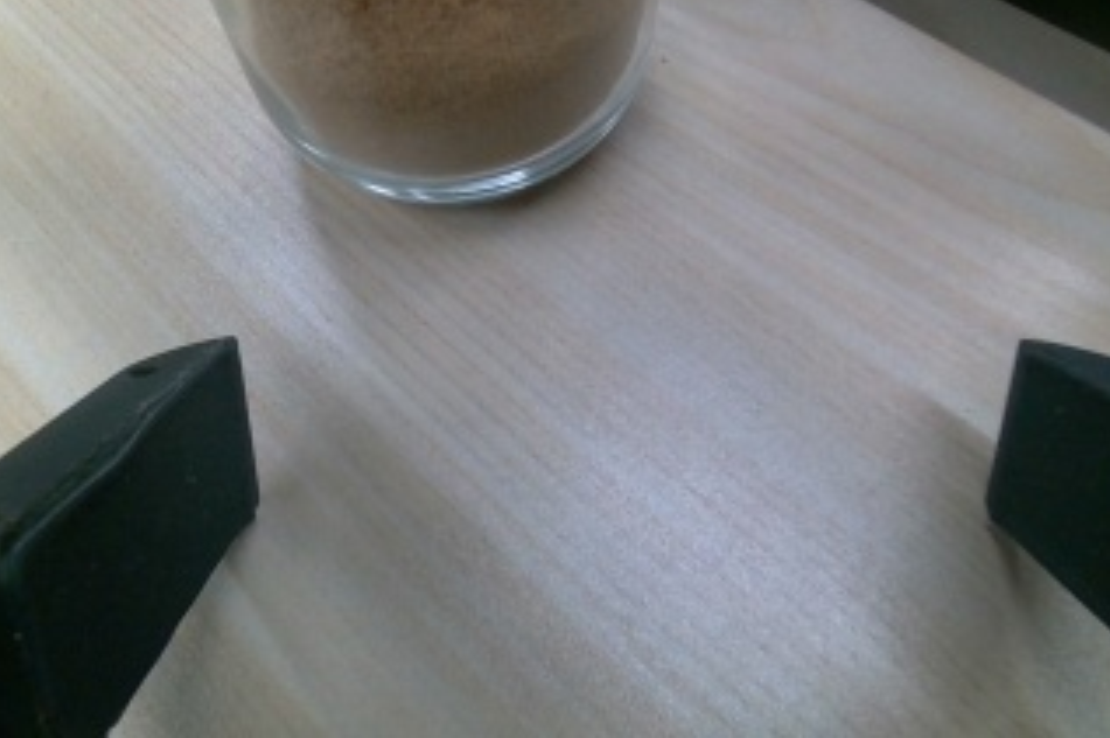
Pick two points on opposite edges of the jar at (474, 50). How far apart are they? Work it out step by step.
Real span ≈ 7.6 cm
Endpoints: (236, 50), (646, 50)
Span in pixels = 646 - 236 = 410 px
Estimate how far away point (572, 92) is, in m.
0.14
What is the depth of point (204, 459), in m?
0.08
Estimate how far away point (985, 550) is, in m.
0.13
